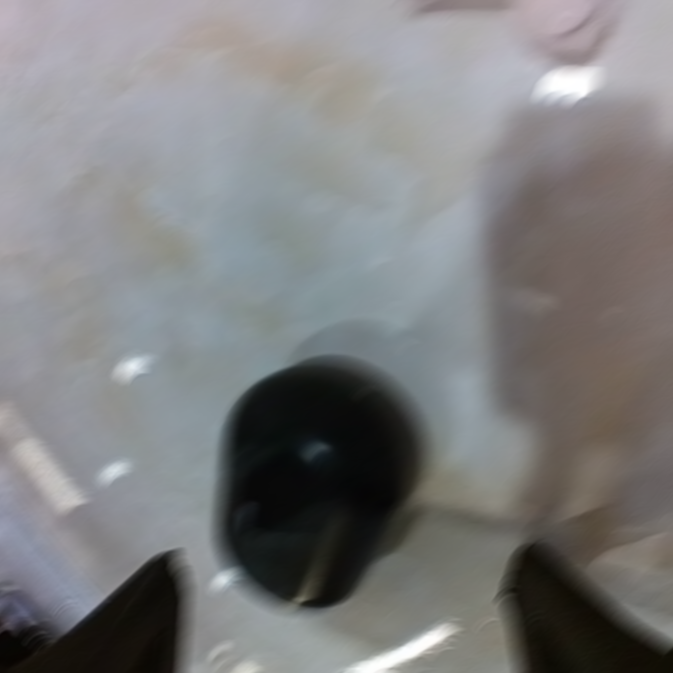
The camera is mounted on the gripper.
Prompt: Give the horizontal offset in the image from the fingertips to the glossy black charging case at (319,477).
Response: left by 0.5 cm

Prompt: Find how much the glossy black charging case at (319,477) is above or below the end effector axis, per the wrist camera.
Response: up by 2.9 cm

